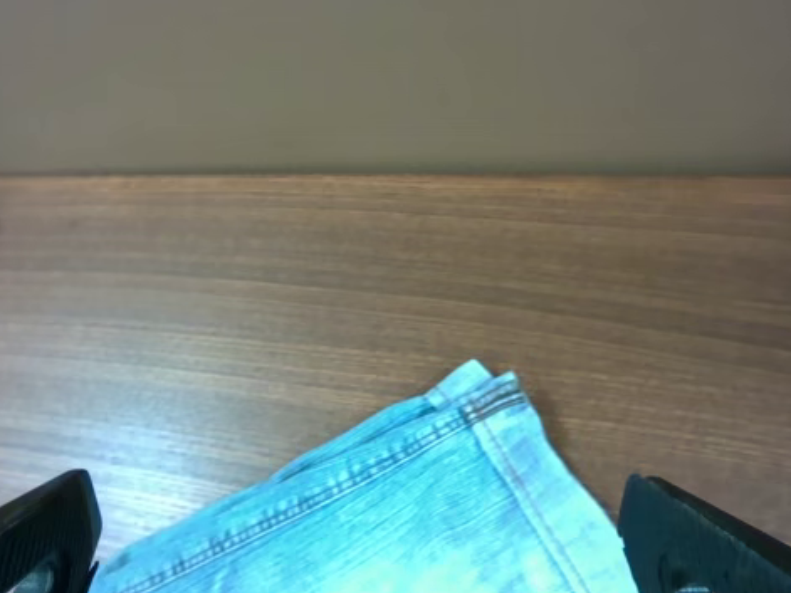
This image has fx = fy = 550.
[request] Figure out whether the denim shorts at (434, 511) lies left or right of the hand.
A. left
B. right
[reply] B
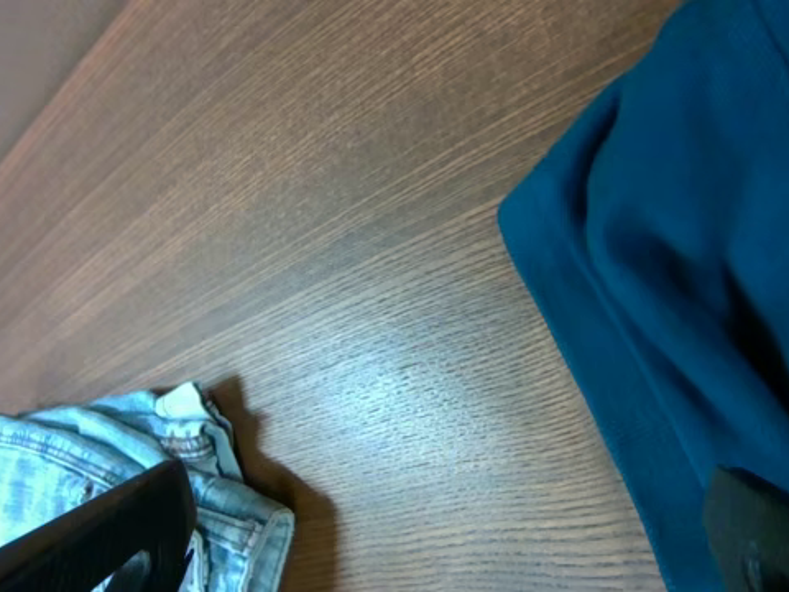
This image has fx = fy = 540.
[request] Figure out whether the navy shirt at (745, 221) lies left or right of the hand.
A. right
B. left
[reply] A
